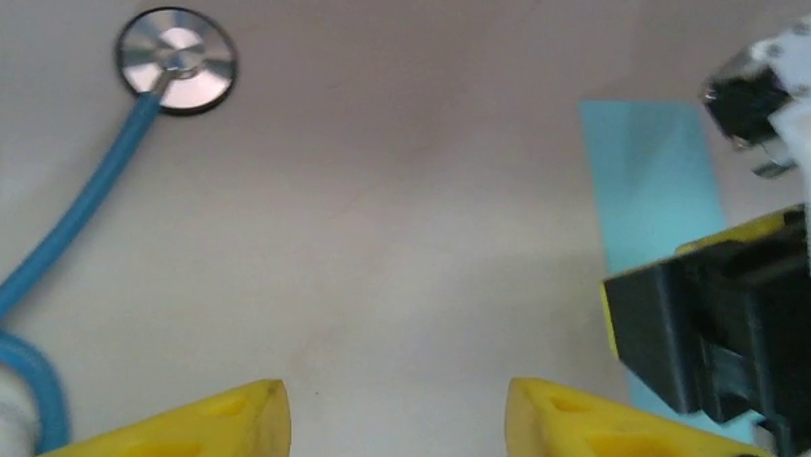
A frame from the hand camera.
With respect to the gripper tips, the lateral displacement of the stethoscope at column 176, row 59 is 86 millimeters to the left.
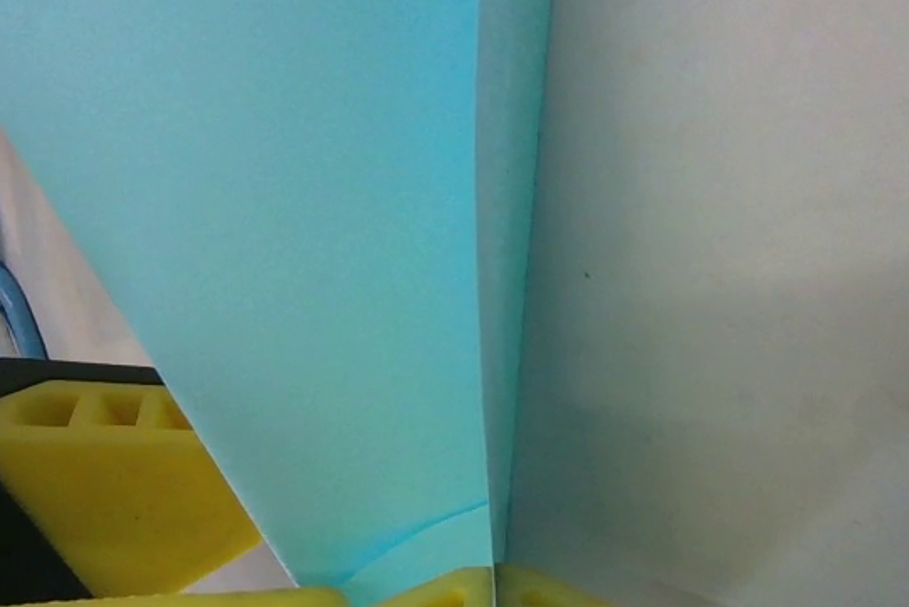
With respect to the gripper tips, the lateral displacement of the creased light-blue paper plane at column 340, row 214 is 25 millimeters to the left.
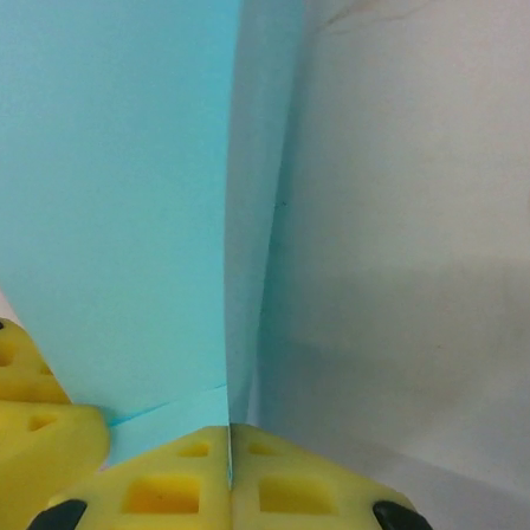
With respect to the gripper tips, the lateral displacement of the plane at column 85, row 178 is 29 millimeters to the left.
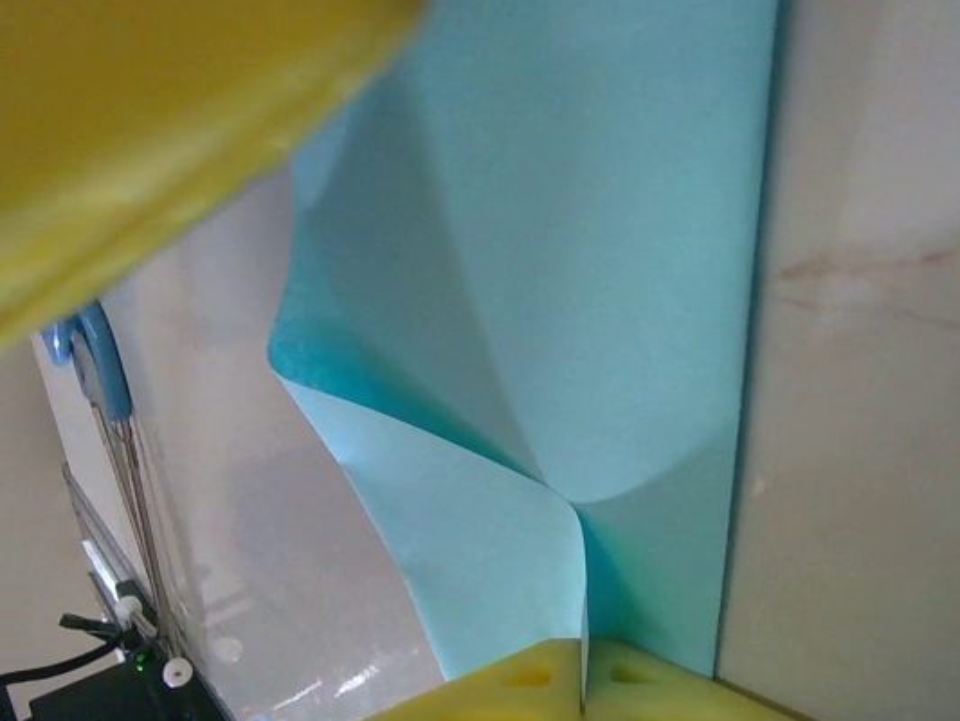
With respect to the gripper tips, the lateral displacement of the folded paper sheet at column 595, row 260 is 1 millimeter to the right.
